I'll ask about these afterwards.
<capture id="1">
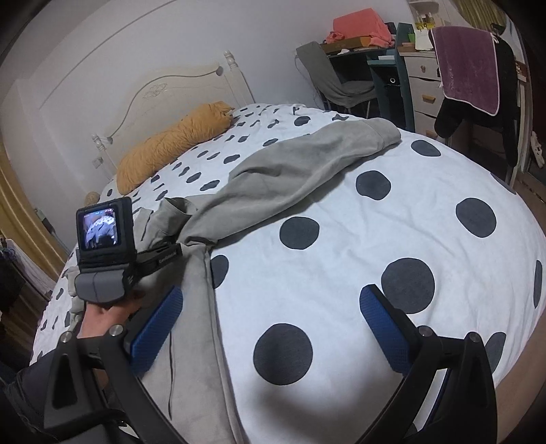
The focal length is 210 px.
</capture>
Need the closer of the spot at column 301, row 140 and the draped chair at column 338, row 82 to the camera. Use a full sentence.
Between the draped chair at column 338, row 82 and the spot at column 301, row 140, the nearer to the camera turns out to be the spot at column 301, row 140.
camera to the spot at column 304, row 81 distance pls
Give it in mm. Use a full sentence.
The spot at column 304, row 81 is at a depth of 1725 millimeters.
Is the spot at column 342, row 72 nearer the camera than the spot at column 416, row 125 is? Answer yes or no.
No.
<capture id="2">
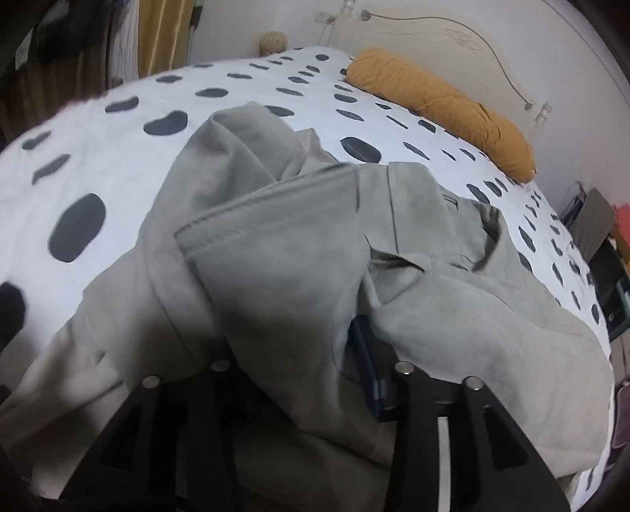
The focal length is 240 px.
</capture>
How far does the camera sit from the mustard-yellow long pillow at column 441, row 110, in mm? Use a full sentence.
Along the camera's viewing axis, the mustard-yellow long pillow at column 441, row 110 is 623 millimeters out.
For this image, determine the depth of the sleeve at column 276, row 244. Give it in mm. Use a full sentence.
The camera sees the sleeve at column 276, row 244 at a depth of 86 millimeters.
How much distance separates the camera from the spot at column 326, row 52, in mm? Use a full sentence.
Looking through the camera, the spot at column 326, row 52 is about 829 millimeters away.
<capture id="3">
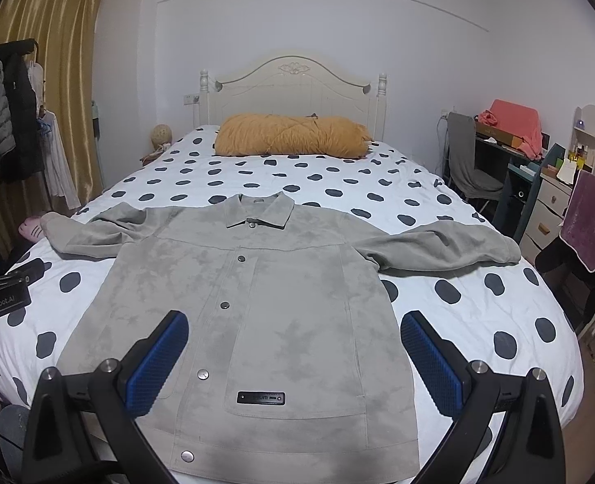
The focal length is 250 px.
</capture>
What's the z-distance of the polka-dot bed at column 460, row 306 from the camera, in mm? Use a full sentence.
The range from the camera to the polka-dot bed at column 460, row 306 is 391 millimeters.
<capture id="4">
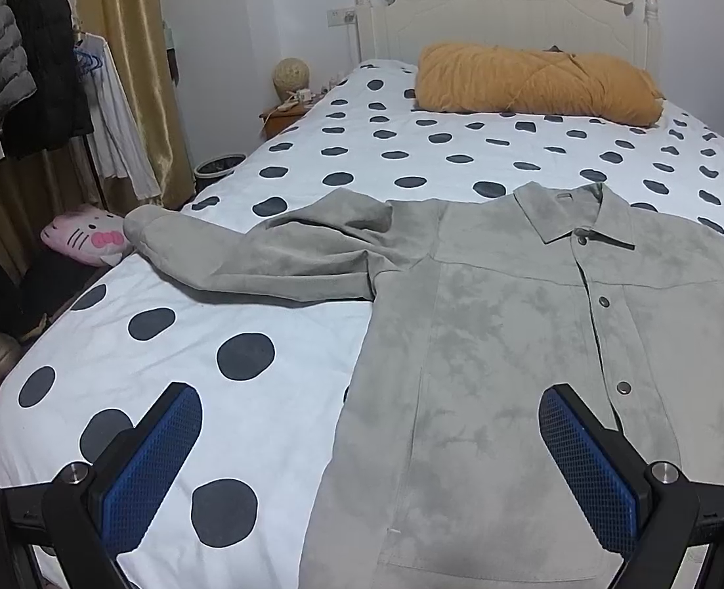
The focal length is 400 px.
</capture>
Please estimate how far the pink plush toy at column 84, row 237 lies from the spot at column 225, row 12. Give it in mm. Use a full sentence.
The direct distance between the pink plush toy at column 84, row 237 and the spot at column 225, row 12 works out to 1247 millimeters.
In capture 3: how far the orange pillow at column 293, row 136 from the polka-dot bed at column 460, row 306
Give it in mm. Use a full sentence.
In the real scene, the orange pillow at column 293, row 136 and the polka-dot bed at column 460, row 306 are separated by 1119 millimeters, point to point.
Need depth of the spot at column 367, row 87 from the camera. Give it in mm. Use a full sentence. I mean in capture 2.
The spot at column 367, row 87 lies at roughly 658 millimeters from the camera.
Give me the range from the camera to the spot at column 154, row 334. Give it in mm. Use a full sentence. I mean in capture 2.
In camera coordinates, the spot at column 154, row 334 has a depth of 85 millimeters.
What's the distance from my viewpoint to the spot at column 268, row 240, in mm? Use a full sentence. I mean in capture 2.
Along the camera's viewing axis, the spot at column 268, row 240 is 86 millimeters out.
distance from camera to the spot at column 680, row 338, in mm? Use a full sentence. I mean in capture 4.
The scene depth at the spot at column 680, row 338 is 339 millimeters.
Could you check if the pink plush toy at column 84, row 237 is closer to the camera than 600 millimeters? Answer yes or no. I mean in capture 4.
No.
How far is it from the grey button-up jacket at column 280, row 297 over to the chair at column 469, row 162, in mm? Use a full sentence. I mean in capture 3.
The grey button-up jacket at column 280, row 297 and the chair at column 469, row 162 sit about 1727 millimeters from each other.
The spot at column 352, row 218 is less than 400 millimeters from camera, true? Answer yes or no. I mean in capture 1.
Yes.
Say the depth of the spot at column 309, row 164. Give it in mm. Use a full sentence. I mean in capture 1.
From where the picture was taken, the spot at column 309, row 164 is about 339 millimeters away.
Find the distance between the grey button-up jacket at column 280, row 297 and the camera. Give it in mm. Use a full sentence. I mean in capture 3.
Seen from the camera, the grey button-up jacket at column 280, row 297 lies at a depth of 404 millimeters.
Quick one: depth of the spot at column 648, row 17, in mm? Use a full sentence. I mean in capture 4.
The distance from the camera to the spot at column 648, row 17 is 1213 millimeters.
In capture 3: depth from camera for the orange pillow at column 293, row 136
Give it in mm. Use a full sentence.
The depth of the orange pillow at column 293, row 136 is 1226 millimeters.
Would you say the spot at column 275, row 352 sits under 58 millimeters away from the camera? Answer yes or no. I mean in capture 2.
No.
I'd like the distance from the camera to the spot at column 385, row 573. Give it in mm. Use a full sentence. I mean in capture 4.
From the lens, the spot at column 385, row 573 is about 216 millimeters away.
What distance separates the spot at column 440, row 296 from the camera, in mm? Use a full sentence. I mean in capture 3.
From the lens, the spot at column 440, row 296 is about 417 millimeters away.
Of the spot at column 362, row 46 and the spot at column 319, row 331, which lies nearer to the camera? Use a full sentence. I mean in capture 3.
Of the spot at column 362, row 46 and the spot at column 319, row 331, the camera is closer to the spot at column 319, row 331.
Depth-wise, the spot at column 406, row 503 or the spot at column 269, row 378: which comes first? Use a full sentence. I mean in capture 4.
Comparing the spot at column 406, row 503 and the spot at column 269, row 378, the smaller distance from the camera belongs to the spot at column 406, row 503.
